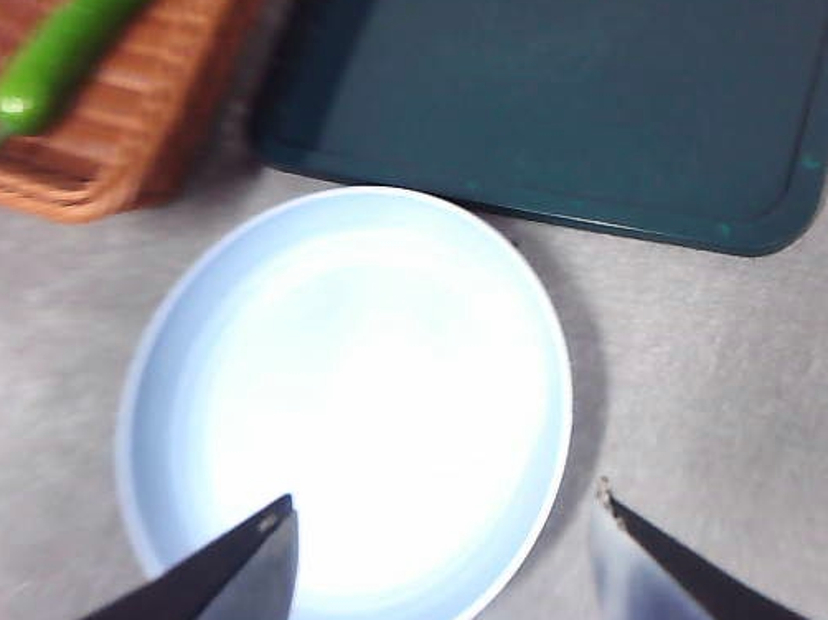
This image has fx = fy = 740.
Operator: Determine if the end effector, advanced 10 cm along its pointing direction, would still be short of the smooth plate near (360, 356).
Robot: yep
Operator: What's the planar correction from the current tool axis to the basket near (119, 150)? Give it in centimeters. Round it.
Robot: 14 cm left, 4 cm up
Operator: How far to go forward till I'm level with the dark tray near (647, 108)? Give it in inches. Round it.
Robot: 9 in
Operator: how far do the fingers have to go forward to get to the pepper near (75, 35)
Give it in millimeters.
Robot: 320 mm
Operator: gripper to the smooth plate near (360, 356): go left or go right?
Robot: left
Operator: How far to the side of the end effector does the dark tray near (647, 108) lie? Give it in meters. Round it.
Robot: 0.09 m right
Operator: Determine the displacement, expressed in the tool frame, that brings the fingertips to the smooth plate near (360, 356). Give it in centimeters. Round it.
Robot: 4 cm left, 4 cm down, 21 cm forward
